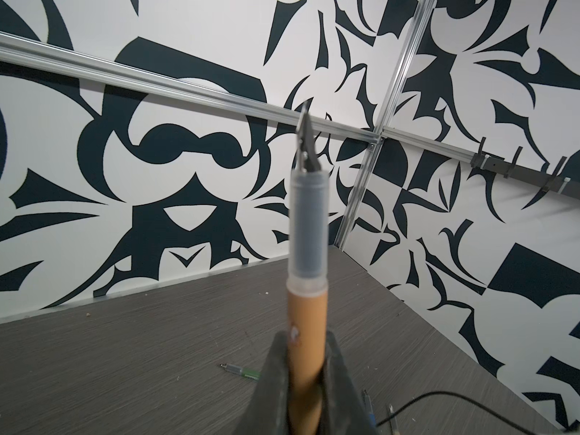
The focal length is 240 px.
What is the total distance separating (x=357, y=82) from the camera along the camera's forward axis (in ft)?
2.285

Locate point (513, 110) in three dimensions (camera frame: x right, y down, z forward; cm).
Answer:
(56.0, -25.0, 56.8)

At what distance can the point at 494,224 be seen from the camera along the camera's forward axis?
2.011 feet

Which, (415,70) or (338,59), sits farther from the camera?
(415,70)

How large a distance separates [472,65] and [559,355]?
27.91 inches

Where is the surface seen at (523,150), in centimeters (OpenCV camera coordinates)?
(57.4, -15.3, 55.8)

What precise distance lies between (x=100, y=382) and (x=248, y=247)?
0.413 metres

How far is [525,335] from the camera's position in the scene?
583 mm

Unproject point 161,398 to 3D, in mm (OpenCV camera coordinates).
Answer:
(-196, 259, 393)

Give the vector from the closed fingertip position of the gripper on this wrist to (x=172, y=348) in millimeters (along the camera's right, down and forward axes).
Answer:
(-218, 176, 368)

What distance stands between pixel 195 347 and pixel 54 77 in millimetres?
465

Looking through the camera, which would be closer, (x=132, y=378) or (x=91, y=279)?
(x=132, y=378)

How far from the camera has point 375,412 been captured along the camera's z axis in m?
0.449

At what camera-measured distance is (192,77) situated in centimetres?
46.0

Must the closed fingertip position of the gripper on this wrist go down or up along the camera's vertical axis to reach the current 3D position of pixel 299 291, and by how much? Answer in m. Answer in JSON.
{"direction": "up", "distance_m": 0.028}

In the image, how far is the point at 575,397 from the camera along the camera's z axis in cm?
52.7

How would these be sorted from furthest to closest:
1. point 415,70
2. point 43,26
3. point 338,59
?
point 415,70 → point 338,59 → point 43,26

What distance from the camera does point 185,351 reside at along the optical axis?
464 millimetres

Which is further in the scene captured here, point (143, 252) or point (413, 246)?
point (413, 246)

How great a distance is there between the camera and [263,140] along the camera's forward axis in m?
0.614

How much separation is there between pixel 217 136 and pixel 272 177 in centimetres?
19.1

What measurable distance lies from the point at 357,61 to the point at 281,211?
0.462m

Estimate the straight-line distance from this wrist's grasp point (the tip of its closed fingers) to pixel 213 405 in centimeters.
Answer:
40.1

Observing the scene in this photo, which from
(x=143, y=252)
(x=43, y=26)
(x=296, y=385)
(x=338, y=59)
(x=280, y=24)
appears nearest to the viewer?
(x=296, y=385)

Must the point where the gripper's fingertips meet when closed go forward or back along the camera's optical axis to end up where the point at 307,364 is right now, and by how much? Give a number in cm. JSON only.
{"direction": "back", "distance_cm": 2.3}

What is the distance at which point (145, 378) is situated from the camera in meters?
0.413

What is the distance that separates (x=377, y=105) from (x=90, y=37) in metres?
0.739
